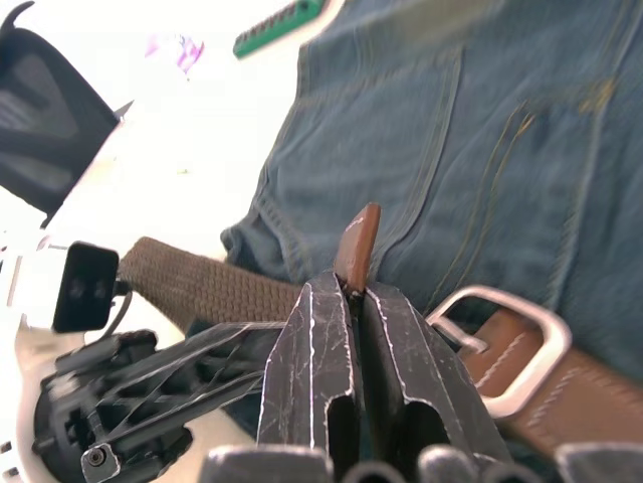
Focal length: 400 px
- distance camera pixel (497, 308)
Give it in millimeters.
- It's 146 mm away.
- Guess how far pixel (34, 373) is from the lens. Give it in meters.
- 0.15 m, roughly.
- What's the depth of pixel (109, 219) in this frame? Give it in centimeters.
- I'd say 48 cm.
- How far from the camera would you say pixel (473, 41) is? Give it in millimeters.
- Close to 248 mm.
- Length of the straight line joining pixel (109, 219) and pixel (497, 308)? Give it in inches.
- My estimate is 19 in.
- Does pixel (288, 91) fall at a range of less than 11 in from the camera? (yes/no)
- no
